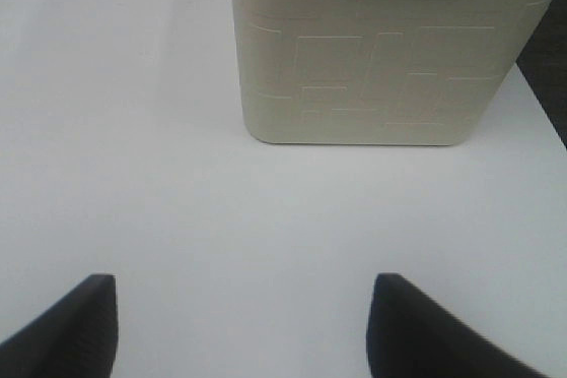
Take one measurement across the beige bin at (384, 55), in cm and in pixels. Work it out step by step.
Real span ≈ 20.8 cm
Edge pixels: (236, 49), (521, 49)
Span in the image = 521 − 236 = 285 px
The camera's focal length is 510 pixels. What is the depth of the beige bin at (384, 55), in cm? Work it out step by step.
Depth = focal length × real span / span in the image = 510 × 20.8 / 285 = 37.2 cm
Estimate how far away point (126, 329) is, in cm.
36.6
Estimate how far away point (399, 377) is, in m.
0.102
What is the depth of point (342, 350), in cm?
36.3
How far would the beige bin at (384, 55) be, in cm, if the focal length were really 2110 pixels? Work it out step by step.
Depth = focal length × real span / span in the image = 2110 × 20.8 / 285 = 154.0 cm
